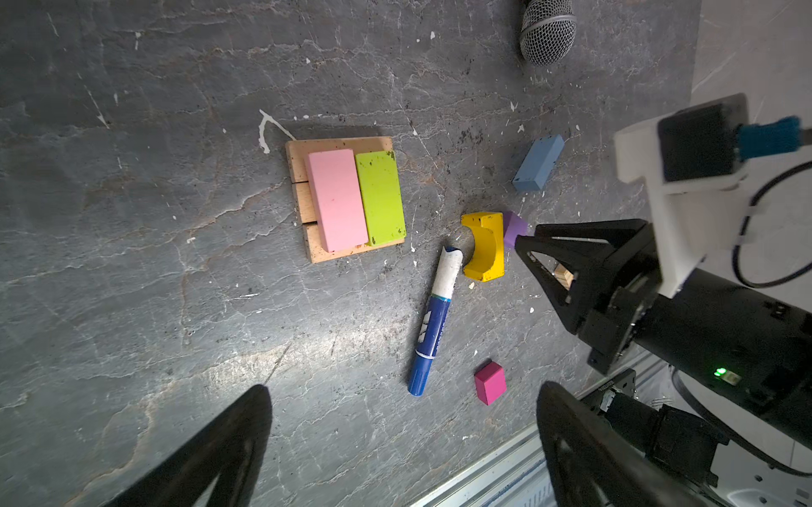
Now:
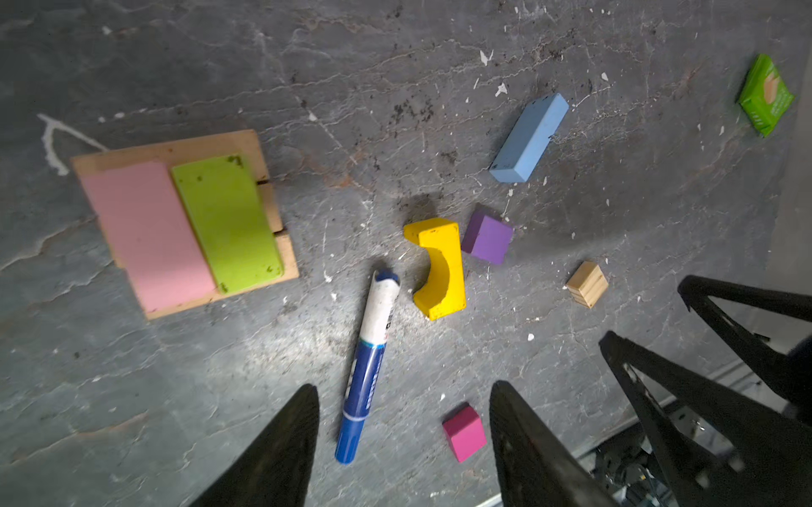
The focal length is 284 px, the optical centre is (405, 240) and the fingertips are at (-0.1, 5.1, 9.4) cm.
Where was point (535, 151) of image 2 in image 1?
[546, 169]
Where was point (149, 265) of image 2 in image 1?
[337, 217]
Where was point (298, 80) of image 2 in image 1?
[409, 107]
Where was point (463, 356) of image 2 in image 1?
[490, 321]
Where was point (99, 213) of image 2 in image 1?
[310, 179]
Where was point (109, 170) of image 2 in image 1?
[324, 151]
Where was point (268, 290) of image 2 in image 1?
[376, 254]
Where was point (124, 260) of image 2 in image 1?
[324, 212]
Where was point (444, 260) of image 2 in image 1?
[493, 238]
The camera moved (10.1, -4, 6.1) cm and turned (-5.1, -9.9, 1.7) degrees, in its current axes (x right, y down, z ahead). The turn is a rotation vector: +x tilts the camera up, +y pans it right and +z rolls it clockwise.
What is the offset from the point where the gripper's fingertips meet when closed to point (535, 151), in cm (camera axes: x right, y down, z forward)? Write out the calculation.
Same point in image 1: (546, 169)
Lens distortion: small
With the camera's turn undone = (546, 169) rotated by (5.1, 9.9, -1.7) degrees = (616, 126)
Parallax in x = 616 − 535 = 81 px
Pixels from centre = 616 − 405 = 211 px
Depth = (focal length × move right − pixels from centre × move ahead) / parallax = (284 × 10.1 − 211 × 6.1) / 81 = (2868.4 − 1287.1) / 81 = 1581.3 / 81 = 19.5 cm
Right of the camera ≈ 8.9 cm
Down from the camera ≈ -5.7 cm
From the fingertips = (right, down, depth) − fingertips = (8.9, -5.7, 19.5) − (-0.1, 5.1, 9.4) = (9.0, -10.8, 10.1) cm
Between the fingers? no
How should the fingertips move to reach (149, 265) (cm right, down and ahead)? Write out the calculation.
Same point in image 1: (337, 217)
Lens distortion: small
With the camera's turn undone = (337, 217) rotated by (5.1, 9.9, -1.7) degrees = (386, 193)
Parallax in x = 386 − 149 = 237 px
Pixels from centre = 386 − 405 = -19 px
Depth = (focal length × move right − pixels from centre × move ahead) / parallax = (284 × 10.1 − (-19) × 6.1) / 237 = (2868.4 − (-115.9)) / 237 = 2984.3 / 237 = 12.6 cm
Right of the camera = (x − centre x) × depth / focal length = (149 − 405) × 12.6 / 284 = -11.4 cm
Down from the camera = (y − centre y) × depth / focal length = (265 − 240) × 12.6 / 284 = 1.1 cm
From the fingertips = (right, down, depth) − fingertips = (-11.4, 1.1, 12.6) − (-0.1, 5.1, 9.4) = (-11.3, -4.0, 3.2) cm
Between the fingers? no
